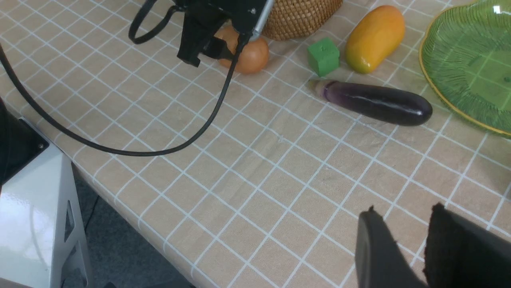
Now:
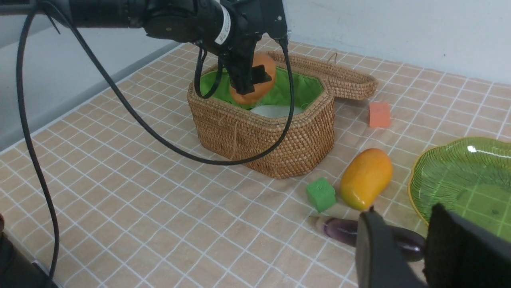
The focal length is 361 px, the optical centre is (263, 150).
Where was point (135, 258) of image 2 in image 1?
[126, 116]
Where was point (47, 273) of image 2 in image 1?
[35, 129]
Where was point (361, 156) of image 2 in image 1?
[372, 13]
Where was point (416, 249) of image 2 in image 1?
[419, 112]
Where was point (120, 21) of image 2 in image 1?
moved
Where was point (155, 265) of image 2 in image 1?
[147, 124]
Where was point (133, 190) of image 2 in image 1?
[119, 47]
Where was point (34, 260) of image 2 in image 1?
[20, 116]
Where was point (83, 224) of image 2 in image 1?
[67, 82]
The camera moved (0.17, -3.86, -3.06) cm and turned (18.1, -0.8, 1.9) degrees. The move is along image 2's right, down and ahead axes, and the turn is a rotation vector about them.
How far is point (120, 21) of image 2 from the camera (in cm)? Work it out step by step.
In image 1: it moved, so can't triangulate
Depth by eye ≈ 35.2 cm
